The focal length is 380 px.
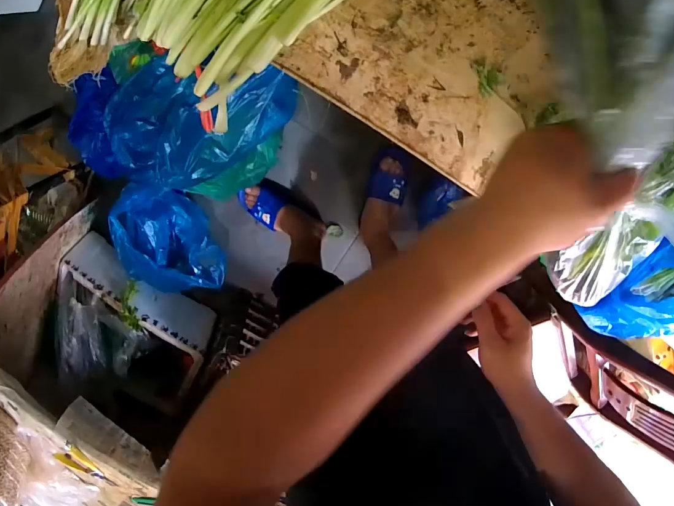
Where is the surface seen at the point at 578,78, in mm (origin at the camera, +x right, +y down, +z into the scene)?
(169, -133, 216)

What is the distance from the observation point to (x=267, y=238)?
1.114 m

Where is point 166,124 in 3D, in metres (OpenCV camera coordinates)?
(-0.335, -0.229, 0.632)

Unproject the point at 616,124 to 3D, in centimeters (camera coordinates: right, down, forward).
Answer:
(18.5, -9.2, 19.6)

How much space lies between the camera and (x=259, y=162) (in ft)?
2.784

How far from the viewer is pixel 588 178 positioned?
0.667ft

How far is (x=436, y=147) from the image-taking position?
0.508 meters

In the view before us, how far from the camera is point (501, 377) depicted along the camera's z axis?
1.325ft

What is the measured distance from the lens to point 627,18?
16.4 cm

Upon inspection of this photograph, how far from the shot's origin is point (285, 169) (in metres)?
1.047

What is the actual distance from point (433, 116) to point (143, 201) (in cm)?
72.0

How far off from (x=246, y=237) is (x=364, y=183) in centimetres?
39.5

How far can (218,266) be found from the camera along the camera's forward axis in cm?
106.5

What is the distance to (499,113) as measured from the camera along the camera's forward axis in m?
0.475
